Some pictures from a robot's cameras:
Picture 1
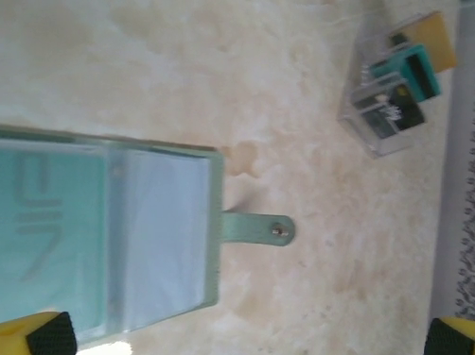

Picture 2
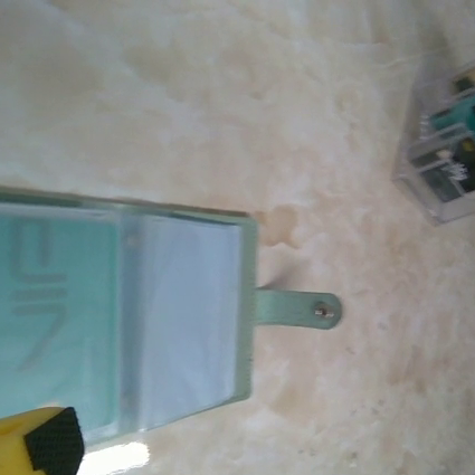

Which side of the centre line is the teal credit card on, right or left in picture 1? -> left
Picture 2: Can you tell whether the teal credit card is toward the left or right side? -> left
